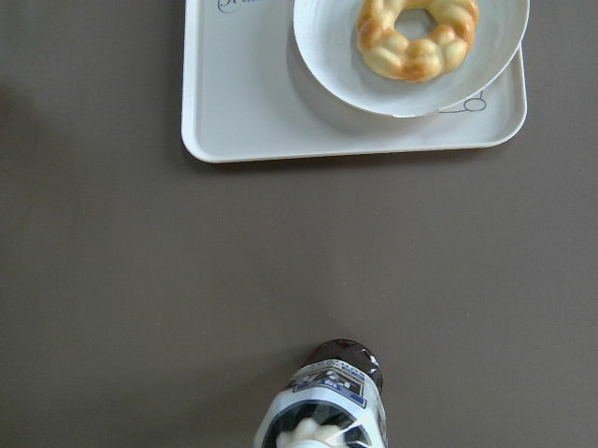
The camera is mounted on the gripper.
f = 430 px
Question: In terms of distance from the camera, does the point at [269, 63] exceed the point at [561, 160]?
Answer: Yes.

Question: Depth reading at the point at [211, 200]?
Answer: Approximately 40.6 cm.

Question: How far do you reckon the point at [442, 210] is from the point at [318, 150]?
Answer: That's roughly 12.1 cm.

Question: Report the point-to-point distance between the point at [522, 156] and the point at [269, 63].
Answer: Somewhere around 24.3 cm.

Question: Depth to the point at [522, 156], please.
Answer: It's about 36.3 cm away.

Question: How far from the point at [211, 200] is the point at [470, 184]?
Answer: Around 23.2 cm, point to point.

